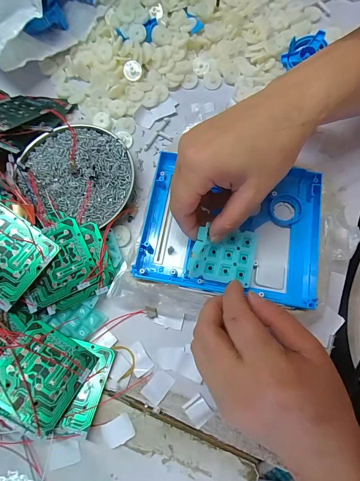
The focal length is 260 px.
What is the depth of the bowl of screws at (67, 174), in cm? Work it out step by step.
Edges: (17, 176), (134, 176)
True span: about 13.2 cm
Span in the image = 134 - 17 = 117 px
Distance = focal length * true span / span in the image = 260 * 13.2 / 117 = 29.3 cm
